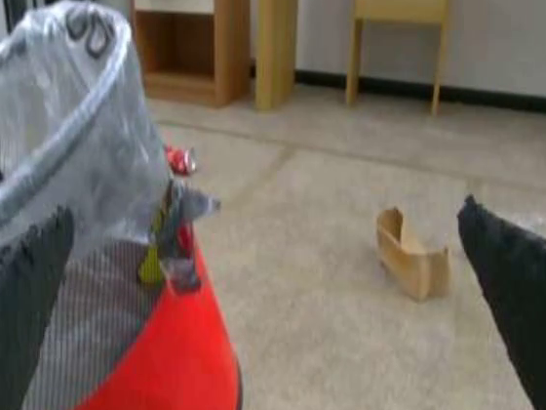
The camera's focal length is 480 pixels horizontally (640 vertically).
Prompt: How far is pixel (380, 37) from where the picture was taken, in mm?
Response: 2084mm

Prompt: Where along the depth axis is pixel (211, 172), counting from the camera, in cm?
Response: 136.3cm

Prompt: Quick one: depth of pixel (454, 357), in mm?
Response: 768mm

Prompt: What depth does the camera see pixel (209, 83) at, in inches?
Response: 75.4in

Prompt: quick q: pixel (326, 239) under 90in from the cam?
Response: yes

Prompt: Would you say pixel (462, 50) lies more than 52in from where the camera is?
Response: yes

